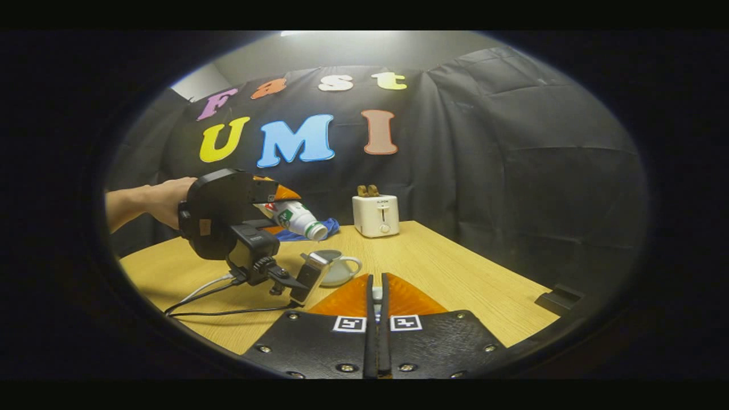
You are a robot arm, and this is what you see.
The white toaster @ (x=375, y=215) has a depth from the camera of 22.6 inches.
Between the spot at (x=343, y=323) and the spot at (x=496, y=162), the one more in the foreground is the spot at (x=343, y=323).
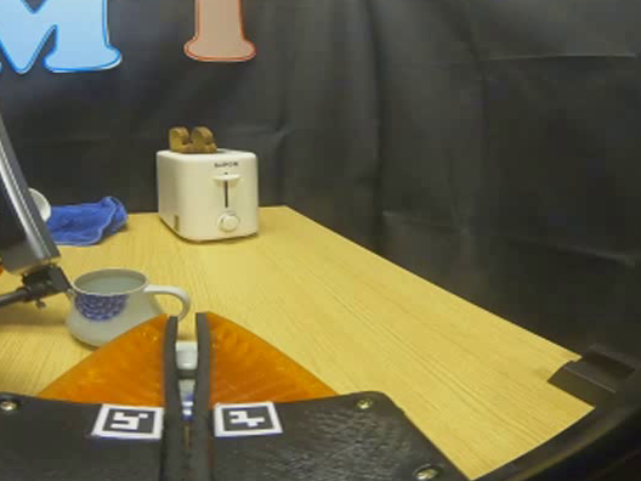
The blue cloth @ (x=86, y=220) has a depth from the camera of 20.6 inches.
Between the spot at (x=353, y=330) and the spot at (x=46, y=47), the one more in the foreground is the spot at (x=353, y=330).
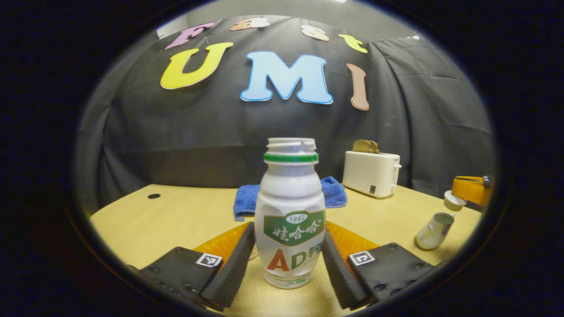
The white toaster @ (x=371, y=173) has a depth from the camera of 17.4 inches.
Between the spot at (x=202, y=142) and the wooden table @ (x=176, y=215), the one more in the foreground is the wooden table @ (x=176, y=215).
